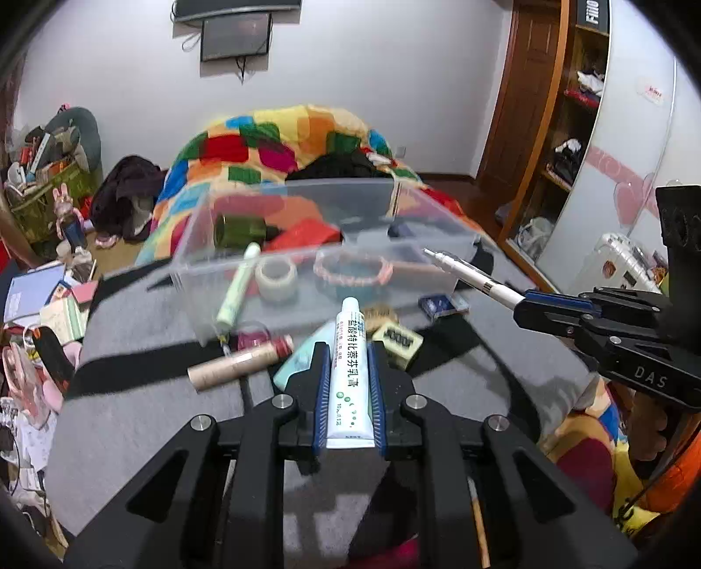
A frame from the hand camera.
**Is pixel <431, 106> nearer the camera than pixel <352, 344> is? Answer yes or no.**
No

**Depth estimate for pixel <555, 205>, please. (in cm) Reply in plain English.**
I'd estimate 125 centimeters.

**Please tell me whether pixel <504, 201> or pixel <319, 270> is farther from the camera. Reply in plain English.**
I'd go with pixel <504, 201>.

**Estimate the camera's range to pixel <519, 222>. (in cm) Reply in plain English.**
Depth: 138 centimeters.

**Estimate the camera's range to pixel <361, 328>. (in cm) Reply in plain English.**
Depth: 13 centimeters.

